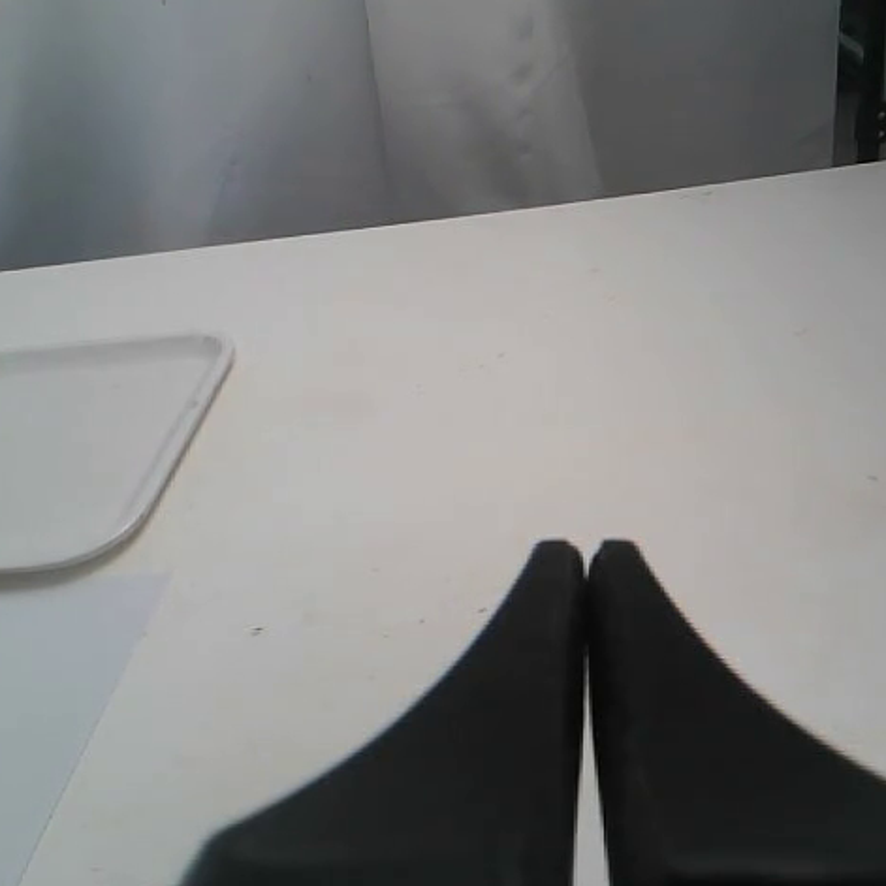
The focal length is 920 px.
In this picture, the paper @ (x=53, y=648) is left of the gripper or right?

left

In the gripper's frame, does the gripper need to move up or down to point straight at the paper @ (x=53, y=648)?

down

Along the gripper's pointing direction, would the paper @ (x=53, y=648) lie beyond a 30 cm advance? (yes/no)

no

